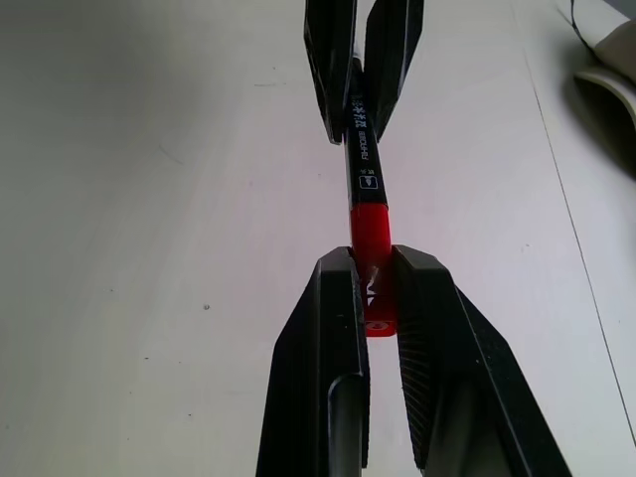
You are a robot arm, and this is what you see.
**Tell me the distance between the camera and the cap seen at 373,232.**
roughly 10 cm

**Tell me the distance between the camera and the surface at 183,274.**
roughly 14 cm

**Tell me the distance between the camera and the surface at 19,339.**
roughly 11 cm

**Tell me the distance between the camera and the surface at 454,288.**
roughly 7 cm

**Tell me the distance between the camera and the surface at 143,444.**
roughly 11 cm

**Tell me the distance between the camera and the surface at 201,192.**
roughly 16 cm

